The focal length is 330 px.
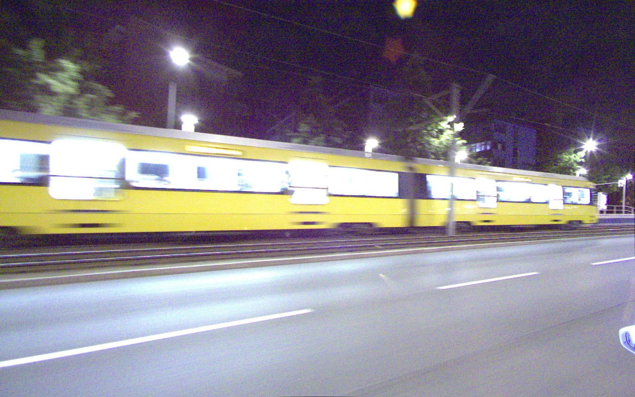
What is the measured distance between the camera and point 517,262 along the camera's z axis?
8.28 meters

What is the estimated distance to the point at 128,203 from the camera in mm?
10054

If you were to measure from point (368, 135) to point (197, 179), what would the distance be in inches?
1310

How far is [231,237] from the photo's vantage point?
1206cm

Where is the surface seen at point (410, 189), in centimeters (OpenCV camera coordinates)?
(447, -53, 1604)

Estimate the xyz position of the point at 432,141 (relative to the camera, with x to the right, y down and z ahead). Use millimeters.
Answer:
(11463, -5830, 33152)

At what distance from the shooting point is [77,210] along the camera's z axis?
9423mm

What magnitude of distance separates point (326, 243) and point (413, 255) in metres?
3.56

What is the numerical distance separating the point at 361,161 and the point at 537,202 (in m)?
14.0

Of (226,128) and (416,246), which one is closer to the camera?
(416,246)

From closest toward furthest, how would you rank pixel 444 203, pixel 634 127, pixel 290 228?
pixel 290 228, pixel 444 203, pixel 634 127

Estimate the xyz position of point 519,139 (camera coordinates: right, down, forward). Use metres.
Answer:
(42.47, -12.56, 69.40)

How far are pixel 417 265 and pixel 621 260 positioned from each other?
241 inches

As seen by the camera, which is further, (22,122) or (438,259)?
(22,122)

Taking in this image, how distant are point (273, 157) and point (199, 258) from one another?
5341 millimetres

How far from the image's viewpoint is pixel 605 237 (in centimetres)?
1520

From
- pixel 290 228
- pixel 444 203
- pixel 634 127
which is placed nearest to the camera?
pixel 290 228

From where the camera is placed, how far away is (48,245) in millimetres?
9515

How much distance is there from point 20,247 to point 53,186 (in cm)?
194

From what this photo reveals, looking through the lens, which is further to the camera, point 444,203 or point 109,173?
point 444,203

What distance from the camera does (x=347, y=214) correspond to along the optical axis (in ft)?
45.6

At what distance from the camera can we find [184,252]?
9.14m

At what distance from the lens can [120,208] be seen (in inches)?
391
